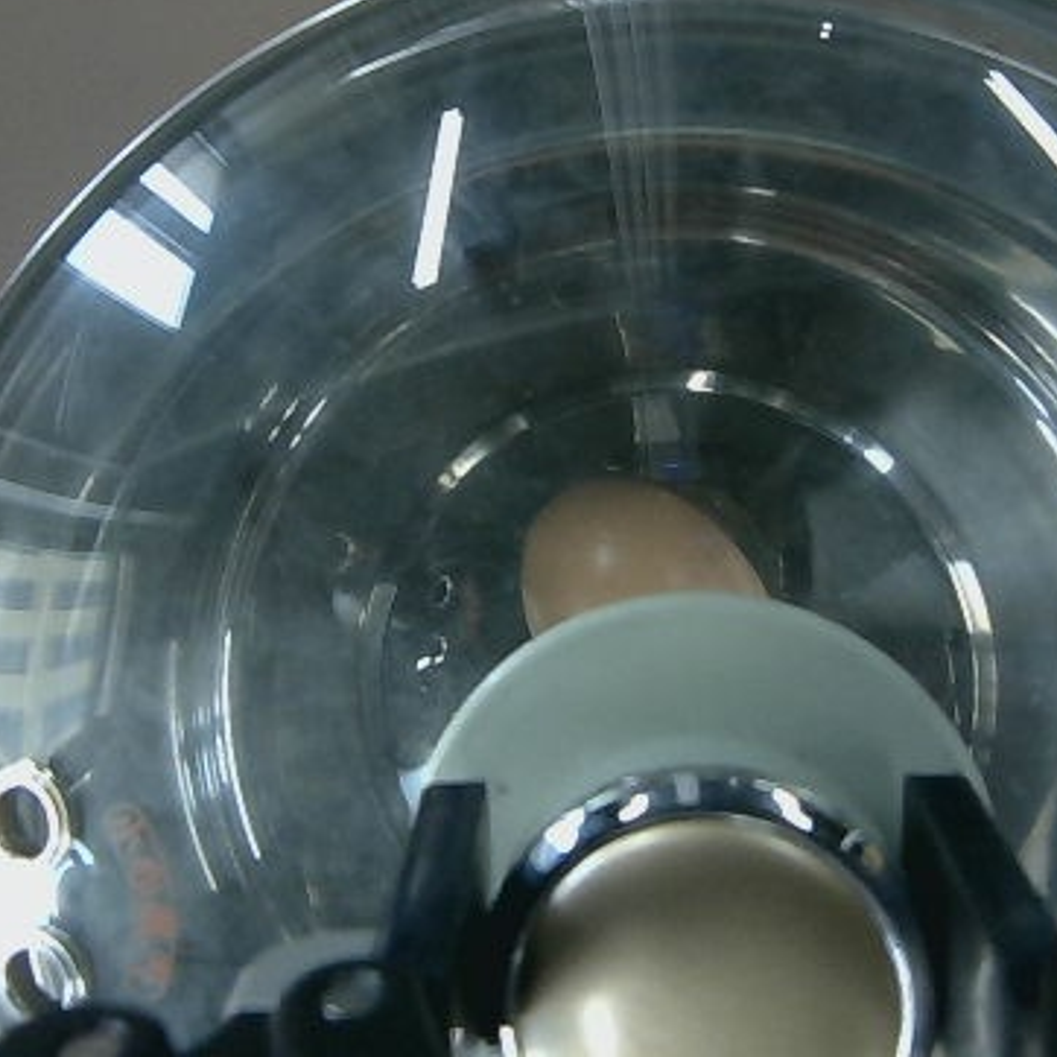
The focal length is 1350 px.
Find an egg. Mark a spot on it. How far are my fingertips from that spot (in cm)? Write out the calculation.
Where the fingertips would meet: at (693, 854), depth ~ 16.0 cm
Egg: at (620, 538), depth ~ 25.4 cm
Forward = object depth - fingertip depth = 25.4 - 16.0 = 9.4 cm
Right of the fingertips ~ -0.7 cm
Down from the fingertips ~ -2.4 cm
Distance = sqrt(forward**2 + right**2 + down**2) = sqrt(9.4**2 + (-0.7)**2 + (-2.4)**2) = 9.7 cm
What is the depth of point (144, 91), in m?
0.335
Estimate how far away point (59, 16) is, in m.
0.336
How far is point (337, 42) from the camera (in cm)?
19.8
